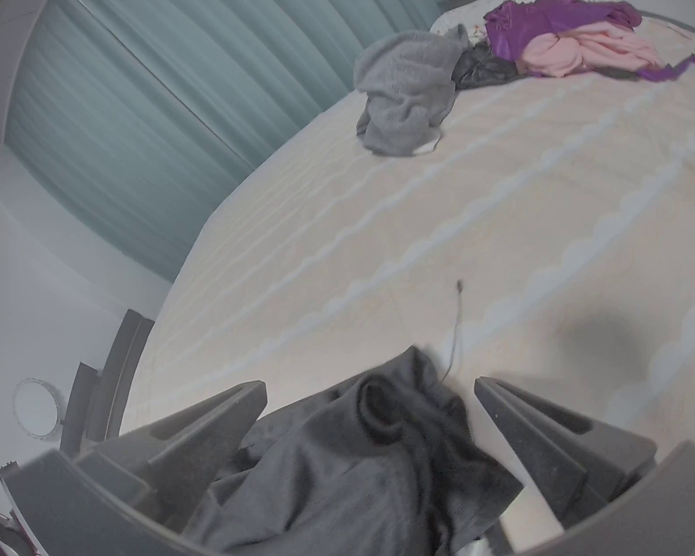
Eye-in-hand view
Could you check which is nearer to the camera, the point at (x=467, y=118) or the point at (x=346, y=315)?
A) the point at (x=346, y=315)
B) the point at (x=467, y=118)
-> A
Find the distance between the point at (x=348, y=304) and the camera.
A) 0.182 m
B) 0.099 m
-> A
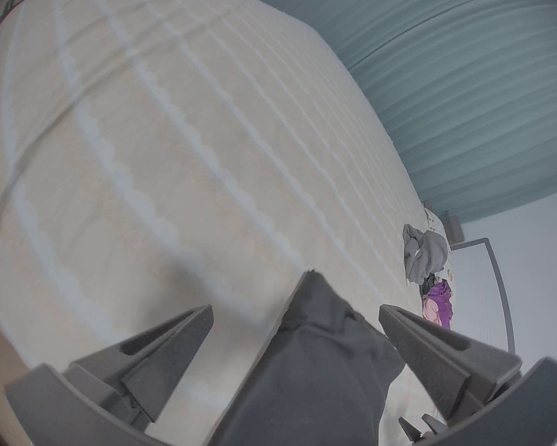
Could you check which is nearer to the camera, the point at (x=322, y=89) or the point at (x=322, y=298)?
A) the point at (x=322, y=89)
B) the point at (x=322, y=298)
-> B
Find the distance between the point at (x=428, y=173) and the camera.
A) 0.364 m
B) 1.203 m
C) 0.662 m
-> B
